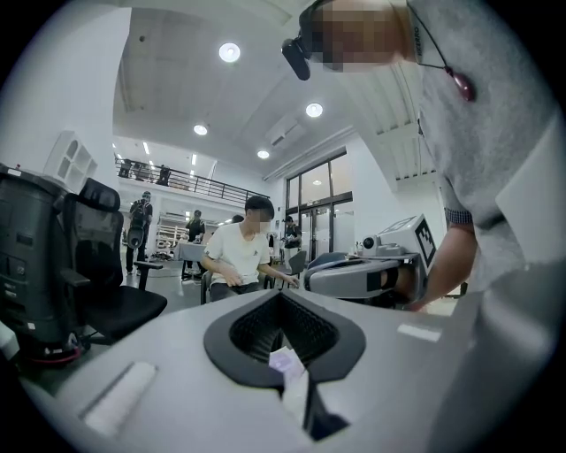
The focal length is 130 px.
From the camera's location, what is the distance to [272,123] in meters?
4.355

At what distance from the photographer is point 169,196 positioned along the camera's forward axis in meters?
4.285

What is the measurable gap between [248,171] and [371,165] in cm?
557.0

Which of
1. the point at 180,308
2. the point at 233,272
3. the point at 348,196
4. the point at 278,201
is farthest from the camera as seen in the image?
the point at 278,201

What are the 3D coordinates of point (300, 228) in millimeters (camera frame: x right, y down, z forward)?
(795, 143, 5685)

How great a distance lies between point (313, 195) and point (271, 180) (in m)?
2.874

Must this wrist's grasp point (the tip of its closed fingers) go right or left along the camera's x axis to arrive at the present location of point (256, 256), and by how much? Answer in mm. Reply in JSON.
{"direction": "left", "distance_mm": 197}

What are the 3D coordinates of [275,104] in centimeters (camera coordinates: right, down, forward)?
(-20.5, -402.0, 357.0)

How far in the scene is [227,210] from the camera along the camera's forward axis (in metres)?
5.806

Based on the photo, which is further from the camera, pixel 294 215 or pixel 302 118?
pixel 294 215

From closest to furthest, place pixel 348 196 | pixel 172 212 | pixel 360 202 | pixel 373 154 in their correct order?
pixel 373 154 → pixel 360 202 → pixel 348 196 → pixel 172 212

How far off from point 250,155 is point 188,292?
6280 millimetres

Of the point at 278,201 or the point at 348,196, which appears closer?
the point at 348,196

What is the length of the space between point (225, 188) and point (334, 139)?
5093 millimetres

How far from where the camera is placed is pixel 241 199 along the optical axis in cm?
637.8

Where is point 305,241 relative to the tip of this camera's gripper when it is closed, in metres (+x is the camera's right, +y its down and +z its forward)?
(0.964, 0.624, 5.262)

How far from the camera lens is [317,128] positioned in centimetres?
427.0

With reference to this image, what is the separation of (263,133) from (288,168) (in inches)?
76.45

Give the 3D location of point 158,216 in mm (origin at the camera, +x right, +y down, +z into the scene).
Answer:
(-4738, -350, 4097)

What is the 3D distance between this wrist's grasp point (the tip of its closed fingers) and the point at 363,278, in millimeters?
72

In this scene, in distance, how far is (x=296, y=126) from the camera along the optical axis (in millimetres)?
4254

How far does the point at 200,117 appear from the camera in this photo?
3.806 m

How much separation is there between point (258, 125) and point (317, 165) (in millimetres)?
2865

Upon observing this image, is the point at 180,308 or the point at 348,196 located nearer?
the point at 180,308

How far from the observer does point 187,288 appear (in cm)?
195.0

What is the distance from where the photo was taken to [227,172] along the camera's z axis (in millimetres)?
6112

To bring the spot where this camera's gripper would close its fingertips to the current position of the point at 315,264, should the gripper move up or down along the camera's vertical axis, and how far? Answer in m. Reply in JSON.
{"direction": "down", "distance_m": 0.366}
